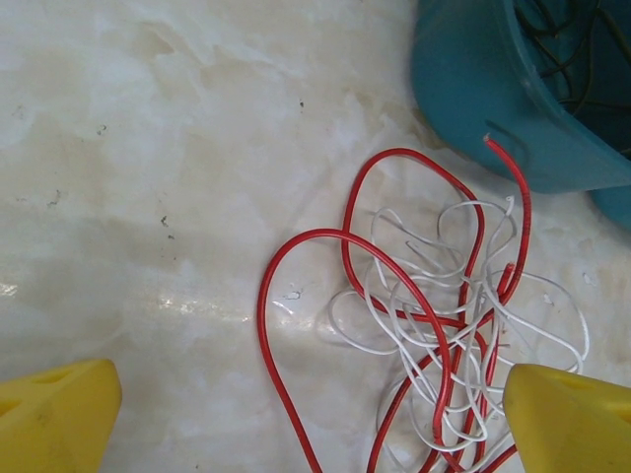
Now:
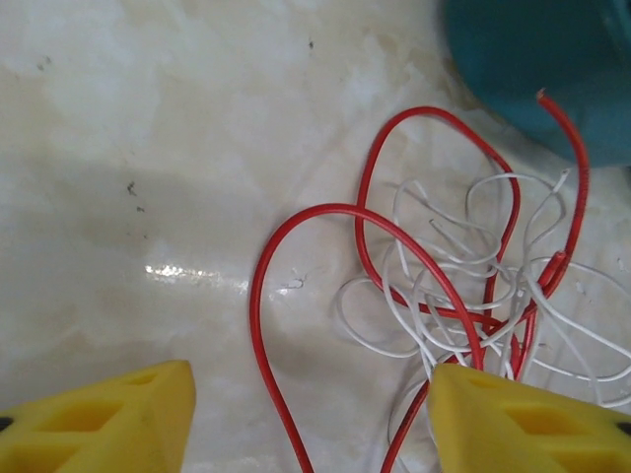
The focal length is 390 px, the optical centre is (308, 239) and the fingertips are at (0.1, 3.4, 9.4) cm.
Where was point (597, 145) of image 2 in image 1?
[547, 176]
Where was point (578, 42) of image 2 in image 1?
[509, 98]
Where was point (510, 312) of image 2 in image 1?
[473, 316]
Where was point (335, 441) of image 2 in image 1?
[330, 429]
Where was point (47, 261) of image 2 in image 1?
[102, 277]
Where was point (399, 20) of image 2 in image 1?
[374, 80]
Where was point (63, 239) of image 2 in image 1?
[114, 260]
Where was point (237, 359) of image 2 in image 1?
[247, 357]
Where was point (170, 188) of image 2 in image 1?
[193, 220]
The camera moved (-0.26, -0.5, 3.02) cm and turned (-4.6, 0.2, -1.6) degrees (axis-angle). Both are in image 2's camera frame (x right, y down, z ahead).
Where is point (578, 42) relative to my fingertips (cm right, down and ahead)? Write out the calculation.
In image 1: (509, 98)
Lens distortion: small
With the camera's turn undone = (509, 98) rotated by (4.6, -0.2, 1.6) degrees = (518, 68)
Disparity in x = 518 - 578 = -60 px
Pixels from centre = 518 - 308 = 210 px
Depth = (focal length * move right - pixels from centre * move ahead) / disparity = (390 * (-0.26) - 210 * 3.02) / (-60) = (-101.4 - 634.2) / (-60) = -735.6 / (-60) = 12.3 cm
Right of the camera ≈ 8.7 cm
Down from the camera ≈ -6.4 cm
Offset = (right, down, depth) - fingertips = (8.7, -6.4, 12.3) - (0.1, 3.4, 9.4) = (8.6, -9.8, 2.9) cm
Between the fingers? no
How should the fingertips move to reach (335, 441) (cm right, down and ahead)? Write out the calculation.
In image 1: (330, 429)
Lens distortion: small
With the camera's turn undone = (330, 429) rotated by (4.6, -0.2, 1.6) degrees = (323, 392)
Disparity in y = 392 - 441 = -49 px
Pixels from centre = 392 - 239 = 153 px
Depth = (focal length * move down - pixels from centre * move ahead) / disparity = (390 * (-0.5) - 153 * 3.02) / (-49) = (-195 - 462.06) / (-49) = -657.06 / (-49) = 13.4 cm
Right of the camera = (x - centre x) * depth / focal length = (335 - 308) * 13.4 / 390 = 0.9 cm
Down from the camera = (y - centre y) * depth / focal length = (441 - 239) * 13.4 / 390 = 6.9 cm
Offset = (right, down, depth) - fingertips = (0.9, 6.9, 13.4) - (0.1, 3.4, 9.4) = (0.8, 3.5, 4.0) cm
Between the fingers? no
